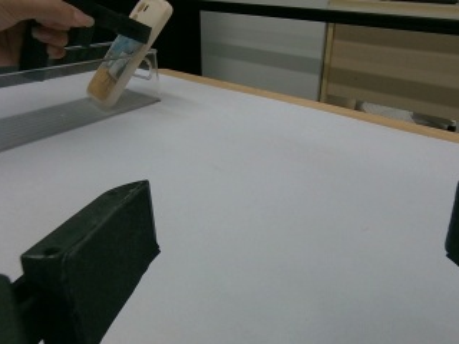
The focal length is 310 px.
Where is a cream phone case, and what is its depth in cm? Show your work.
Location: (101, 85)
Opposite edges: (115, 41), (143, 58)
Size in pixels = sqrt((143 - 115)^2 + (58 - 41)^2) = 33 px
Real size ≈ 4.3 cm
Distance = focal length * real size / size in pixels = 310 * 4.3 / 33 = 40.4 cm
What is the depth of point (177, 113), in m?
0.434
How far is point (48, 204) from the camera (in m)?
0.251
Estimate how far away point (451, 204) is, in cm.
27.0
